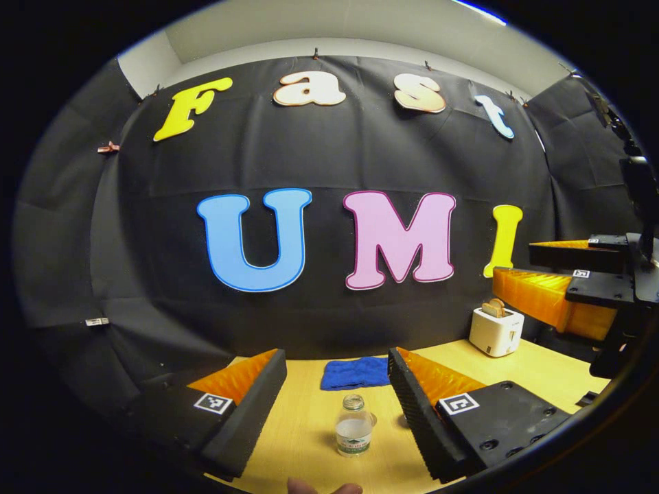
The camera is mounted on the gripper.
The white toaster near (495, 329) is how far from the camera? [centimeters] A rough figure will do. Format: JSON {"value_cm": 52}
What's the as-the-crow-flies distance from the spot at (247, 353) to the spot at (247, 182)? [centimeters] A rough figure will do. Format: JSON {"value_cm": 64}
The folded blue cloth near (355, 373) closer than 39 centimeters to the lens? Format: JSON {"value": false}
